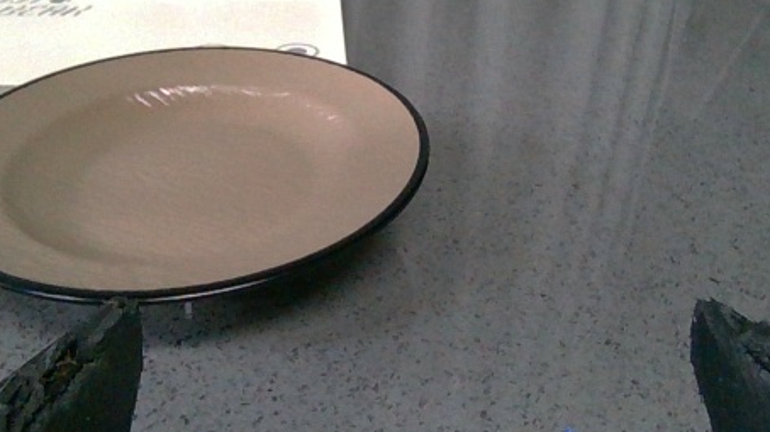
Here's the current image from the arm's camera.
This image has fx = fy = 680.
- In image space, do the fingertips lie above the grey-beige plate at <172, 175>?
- no
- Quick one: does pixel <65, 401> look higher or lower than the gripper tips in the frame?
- lower
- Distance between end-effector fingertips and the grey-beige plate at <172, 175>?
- 260 millimeters
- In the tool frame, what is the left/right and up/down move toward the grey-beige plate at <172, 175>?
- left 98 millimeters; down 104 millimeters
